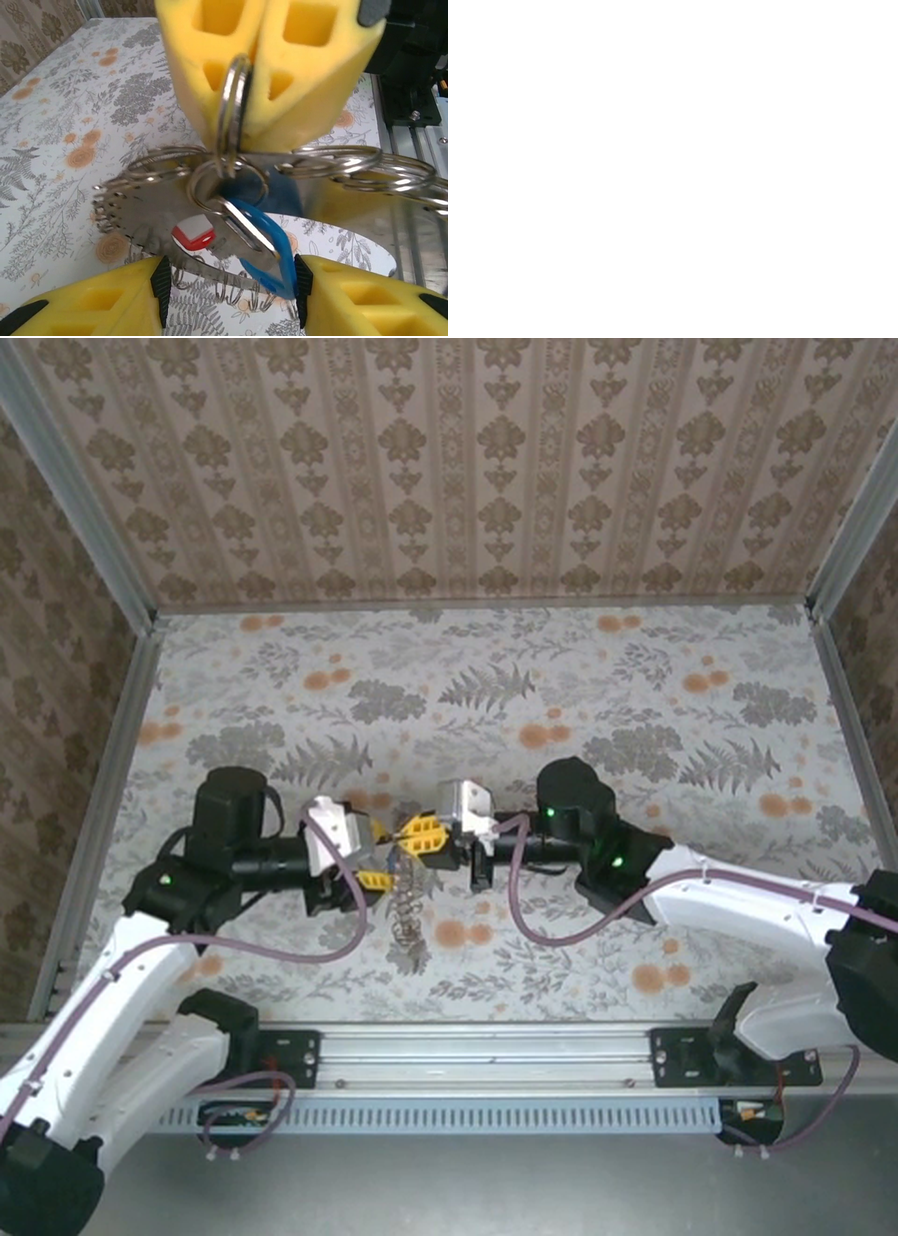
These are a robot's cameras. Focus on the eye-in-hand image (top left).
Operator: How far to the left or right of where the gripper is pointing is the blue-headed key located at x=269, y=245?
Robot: 0.4 in to the right
